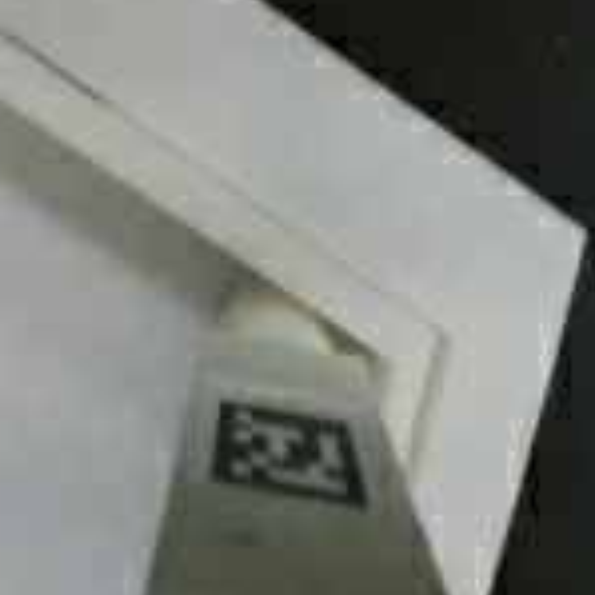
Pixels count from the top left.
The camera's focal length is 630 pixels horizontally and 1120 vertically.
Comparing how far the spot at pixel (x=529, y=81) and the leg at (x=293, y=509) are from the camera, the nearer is the leg at (x=293, y=509).
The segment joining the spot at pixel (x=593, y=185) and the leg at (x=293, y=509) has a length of 0.110 meters.
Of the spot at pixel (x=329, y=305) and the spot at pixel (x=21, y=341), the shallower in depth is the spot at pixel (x=329, y=305).
